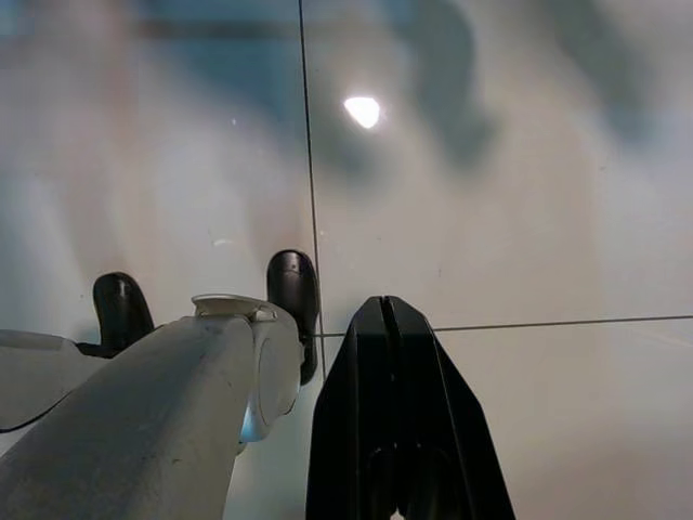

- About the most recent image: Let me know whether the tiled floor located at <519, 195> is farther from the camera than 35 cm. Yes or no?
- Yes.
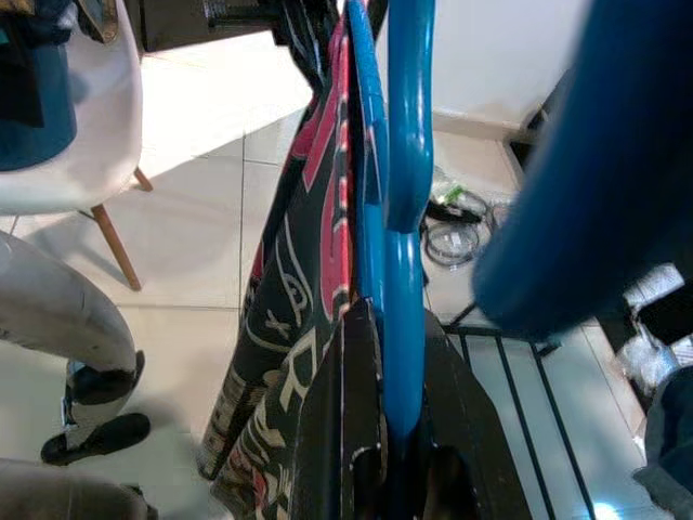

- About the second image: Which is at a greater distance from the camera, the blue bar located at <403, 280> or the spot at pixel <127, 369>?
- The spot at pixel <127, 369>.
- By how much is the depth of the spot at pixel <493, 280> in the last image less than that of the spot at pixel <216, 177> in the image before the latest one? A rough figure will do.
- 54 cm.
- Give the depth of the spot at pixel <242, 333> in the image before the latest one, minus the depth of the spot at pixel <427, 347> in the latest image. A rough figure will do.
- 18 cm.
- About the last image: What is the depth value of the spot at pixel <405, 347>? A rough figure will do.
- 7 cm.
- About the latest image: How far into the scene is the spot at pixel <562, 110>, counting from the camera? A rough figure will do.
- 8 cm.
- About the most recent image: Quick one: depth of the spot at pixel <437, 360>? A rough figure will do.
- 8 cm.
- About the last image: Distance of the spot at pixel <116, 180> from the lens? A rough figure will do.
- 89 cm.
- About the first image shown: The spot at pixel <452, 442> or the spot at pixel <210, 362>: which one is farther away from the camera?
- The spot at pixel <210, 362>.
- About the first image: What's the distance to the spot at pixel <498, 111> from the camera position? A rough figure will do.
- 62 cm.
